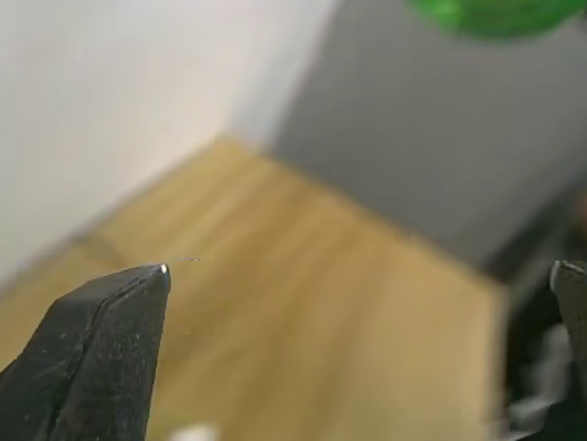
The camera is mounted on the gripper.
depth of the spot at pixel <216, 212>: 0.512 meters
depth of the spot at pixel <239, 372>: 0.381 meters
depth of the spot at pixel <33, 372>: 0.068 meters
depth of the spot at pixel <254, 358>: 0.397 meters
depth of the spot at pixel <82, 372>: 0.067 meters
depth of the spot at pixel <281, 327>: 0.434 meters
